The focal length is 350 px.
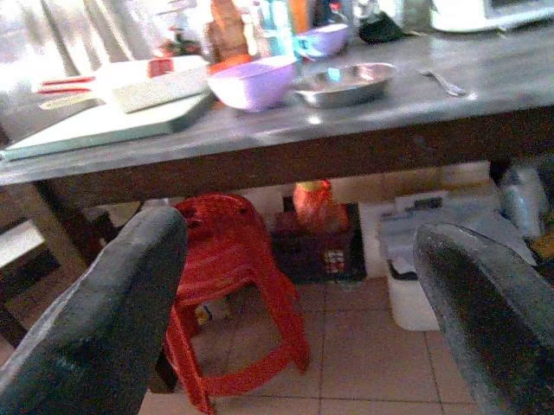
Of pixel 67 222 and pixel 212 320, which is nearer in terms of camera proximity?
pixel 67 222

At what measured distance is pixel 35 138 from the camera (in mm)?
653

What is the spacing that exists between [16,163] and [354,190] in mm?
795

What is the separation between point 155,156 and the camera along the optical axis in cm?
49.7

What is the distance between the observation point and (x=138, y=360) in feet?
0.23

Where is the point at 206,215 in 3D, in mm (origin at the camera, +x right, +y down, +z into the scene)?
(-174, 19, 849)

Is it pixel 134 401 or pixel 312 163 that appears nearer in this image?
pixel 134 401

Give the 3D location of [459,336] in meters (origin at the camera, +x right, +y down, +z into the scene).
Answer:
(0.042, 0.030, 0.081)

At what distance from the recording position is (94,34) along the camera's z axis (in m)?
1.03

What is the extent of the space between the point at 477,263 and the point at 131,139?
58.5 centimetres

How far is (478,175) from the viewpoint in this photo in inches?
38.96

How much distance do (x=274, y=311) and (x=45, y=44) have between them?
1045 millimetres

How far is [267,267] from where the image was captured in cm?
78.8

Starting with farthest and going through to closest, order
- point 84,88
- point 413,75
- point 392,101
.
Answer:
point 84,88, point 413,75, point 392,101

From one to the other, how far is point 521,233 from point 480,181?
17.5 cm

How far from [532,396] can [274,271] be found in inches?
29.92

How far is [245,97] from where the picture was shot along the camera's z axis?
1.717 feet

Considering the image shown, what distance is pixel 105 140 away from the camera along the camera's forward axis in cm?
58.1

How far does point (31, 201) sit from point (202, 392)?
587 mm

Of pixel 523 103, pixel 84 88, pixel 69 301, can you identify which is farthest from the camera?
pixel 84 88

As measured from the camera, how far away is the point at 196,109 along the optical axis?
607 mm

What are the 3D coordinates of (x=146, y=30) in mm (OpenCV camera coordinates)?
(-394, -528, 1046)

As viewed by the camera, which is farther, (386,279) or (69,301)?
(386,279)
